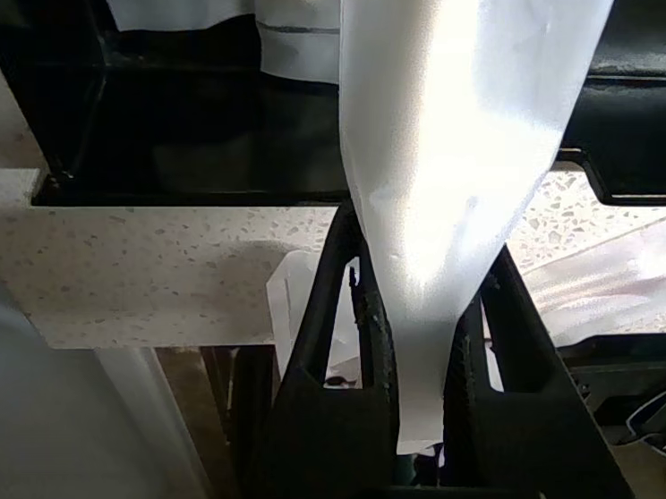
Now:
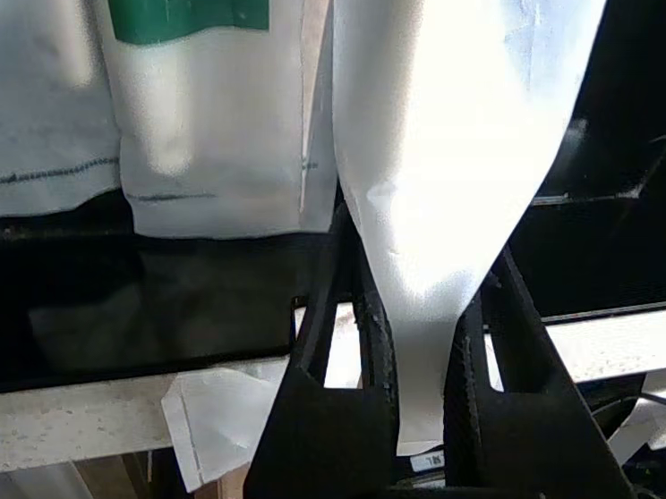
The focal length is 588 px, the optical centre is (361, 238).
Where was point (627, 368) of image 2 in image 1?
out of view
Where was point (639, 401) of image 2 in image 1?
out of view
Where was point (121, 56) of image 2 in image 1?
out of view
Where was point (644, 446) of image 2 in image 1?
out of view
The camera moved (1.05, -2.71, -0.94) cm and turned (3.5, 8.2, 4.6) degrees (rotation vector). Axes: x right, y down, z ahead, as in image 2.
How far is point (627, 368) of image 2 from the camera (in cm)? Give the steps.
Match in image 1: out of view, so can't triangulate
Depth ≈ 33.8 cm
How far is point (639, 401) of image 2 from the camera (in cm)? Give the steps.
Match in image 1: out of view, so can't triangulate
Depth ≈ 43.0 cm
